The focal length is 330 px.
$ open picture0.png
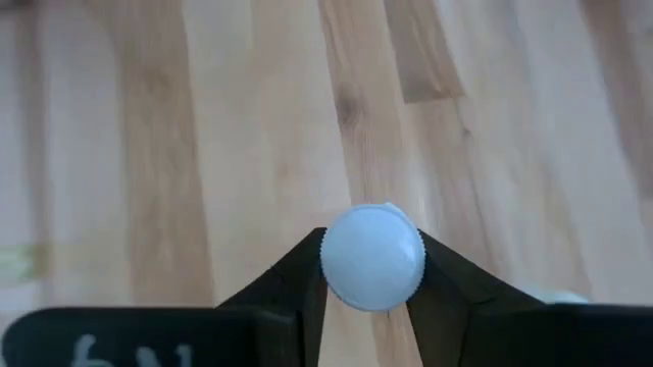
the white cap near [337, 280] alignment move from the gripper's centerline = left 9 mm / down 0 mm
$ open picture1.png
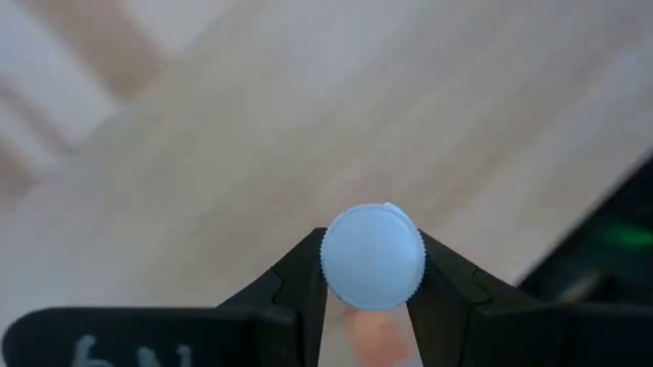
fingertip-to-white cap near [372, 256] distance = 30 mm
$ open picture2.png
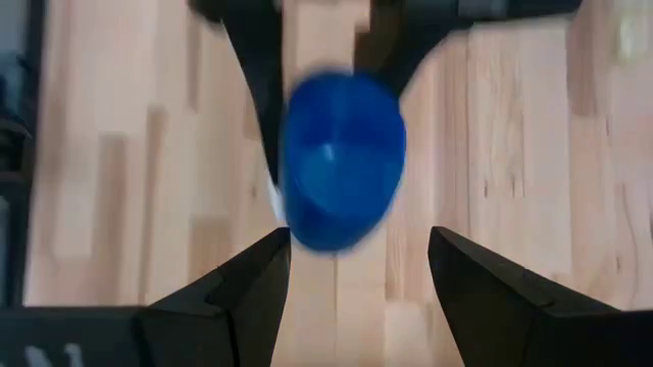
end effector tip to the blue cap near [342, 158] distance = 29 mm
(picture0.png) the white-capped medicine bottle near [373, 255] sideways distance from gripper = right 1 mm
